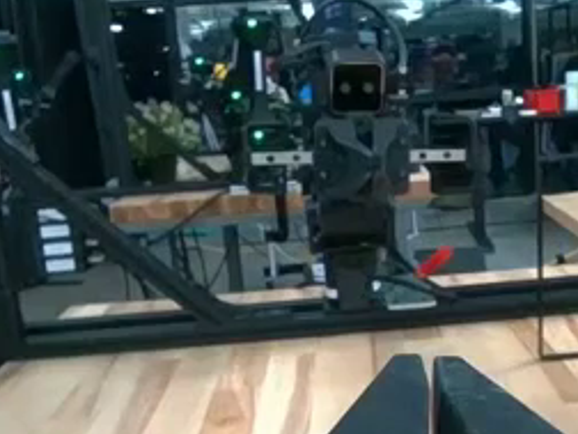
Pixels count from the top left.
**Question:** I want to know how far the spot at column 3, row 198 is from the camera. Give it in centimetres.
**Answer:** 78.2 centimetres.

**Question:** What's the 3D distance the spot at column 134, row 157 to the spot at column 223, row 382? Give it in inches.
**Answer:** 55.0 inches.

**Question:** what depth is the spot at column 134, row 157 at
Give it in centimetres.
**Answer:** 198.8 centimetres.

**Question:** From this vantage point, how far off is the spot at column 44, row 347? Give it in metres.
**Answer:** 0.779 metres.

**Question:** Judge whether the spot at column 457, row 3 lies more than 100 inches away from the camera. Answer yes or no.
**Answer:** Yes.

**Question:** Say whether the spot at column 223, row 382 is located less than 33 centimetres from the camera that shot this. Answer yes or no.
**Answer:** No.

